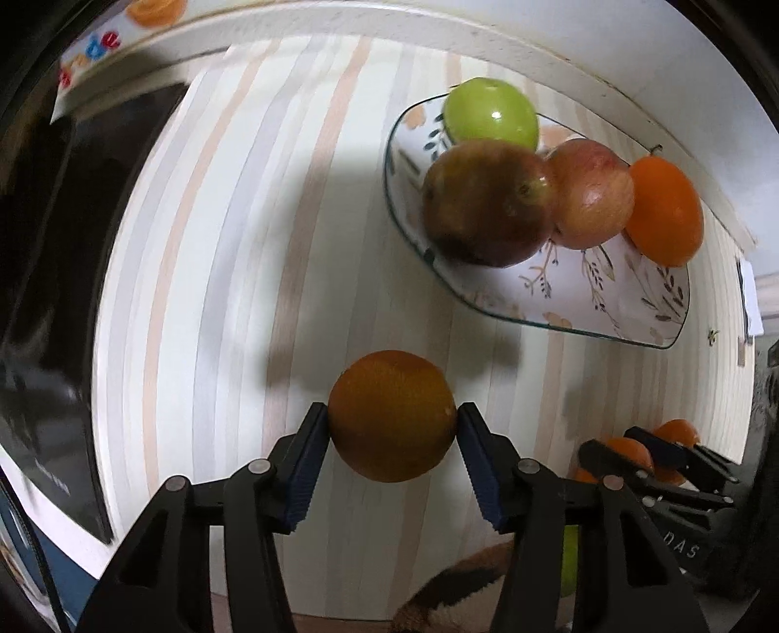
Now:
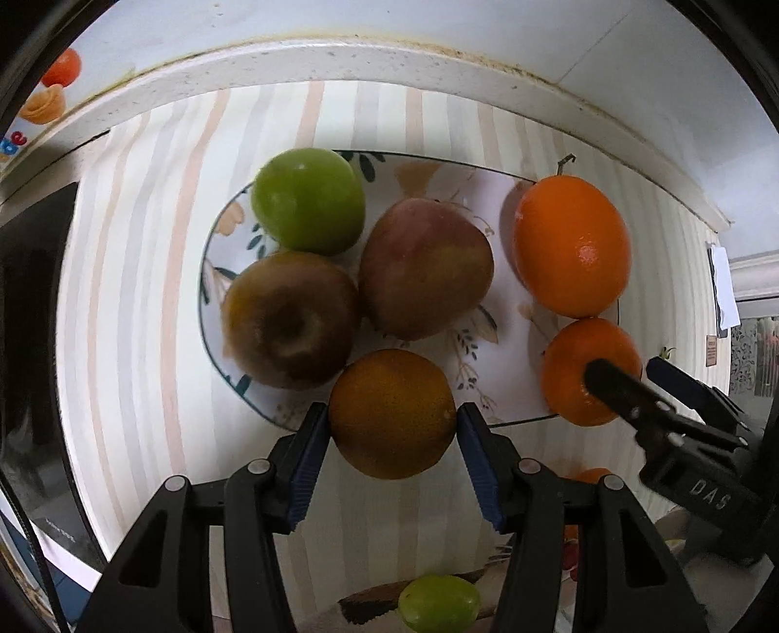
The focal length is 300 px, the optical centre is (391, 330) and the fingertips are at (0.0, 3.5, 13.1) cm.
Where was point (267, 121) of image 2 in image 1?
[415, 68]
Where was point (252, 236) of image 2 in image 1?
[428, 141]
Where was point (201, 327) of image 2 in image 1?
[385, 191]
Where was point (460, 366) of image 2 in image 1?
[593, 292]
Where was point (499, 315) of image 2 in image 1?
[614, 259]
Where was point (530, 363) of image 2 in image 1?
[636, 303]
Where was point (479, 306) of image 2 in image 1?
[603, 247]
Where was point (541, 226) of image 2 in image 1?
[647, 191]
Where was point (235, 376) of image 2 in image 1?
[423, 243]
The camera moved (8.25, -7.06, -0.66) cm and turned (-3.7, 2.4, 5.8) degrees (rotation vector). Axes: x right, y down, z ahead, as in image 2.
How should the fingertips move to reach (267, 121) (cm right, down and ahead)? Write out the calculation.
In image 1: (415, 68)
Lens distortion: too large to triangulate
Depth ≈ 16.6 cm
Right of the camera ≈ -9.1 cm
Down from the camera ≈ -15.4 cm
From the fingertips = (right, down, depth) − fingertips = (-9.1, -15.4, 16.6) − (0.0, 3.5, 13.1) = (-9.1, -18.9, 3.5) cm
Between the fingers? no
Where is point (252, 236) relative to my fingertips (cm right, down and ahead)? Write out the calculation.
In image 1: (428, 141)
Lens distortion: too large to triangulate
Depth ≈ 15.0 cm
Right of the camera ≈ -7.8 cm
Down from the camera ≈ -5.3 cm
From the fingertips = (right, down, depth) − fingertips = (-7.8, -5.3, 15.0) − (0.0, 3.5, 13.1) = (-7.8, -8.8, 1.9) cm
Between the fingers? no
